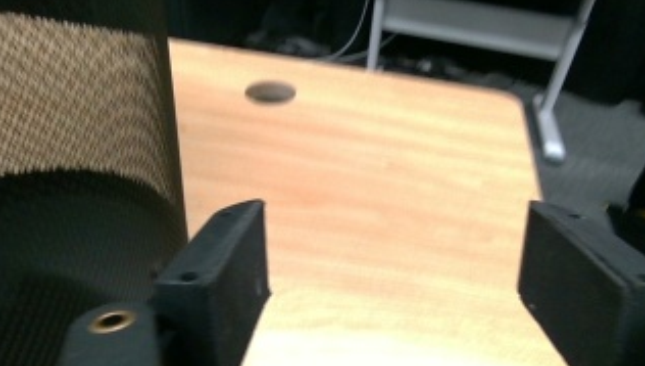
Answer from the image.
How much distance separates the camera from the spot at (392, 348)? Roughly is fine. approx. 226 mm
Which one is deeper in the image, the spot at (280, 82) or the spot at (637, 195)? the spot at (637, 195)
Next: depth of the spot at (501, 43) minus depth of the spot at (207, 301). Roughly is fine. approx. 1615 mm
Is the spot at (376, 43) out past 1000 mm from the camera? Yes or no? yes
Straight-line distance, the spot at (207, 301) to the spot at (376, 43)? Roughly is fine. approx. 1821 mm
Find the distance between the spot at (627, 317) and the camera. Roughly is fine. approx. 62 mm
Based on this photo, what's the distance between the spot at (280, 82) and the spot at (627, 317)? Roughly is fine. approx. 429 mm
